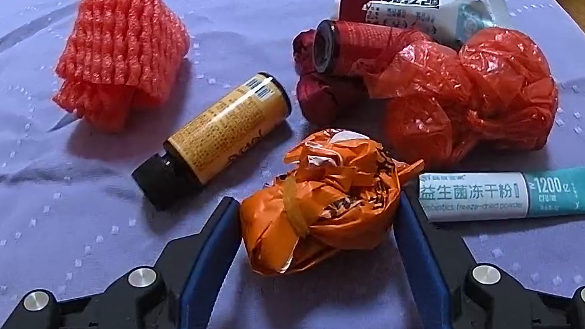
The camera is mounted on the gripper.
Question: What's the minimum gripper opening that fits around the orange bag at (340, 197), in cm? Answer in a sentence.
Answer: Measured across, the orange bag at (340, 197) comes to 3.7 cm.

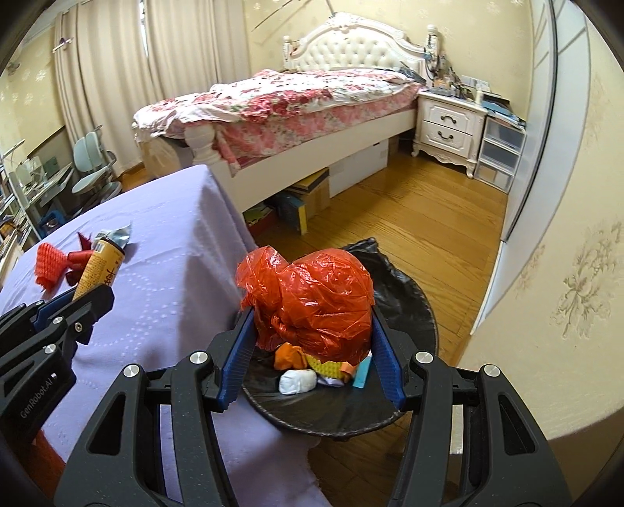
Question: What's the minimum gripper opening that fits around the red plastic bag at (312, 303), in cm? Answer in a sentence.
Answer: Measured across, the red plastic bag at (312, 303) comes to 4.0 cm.

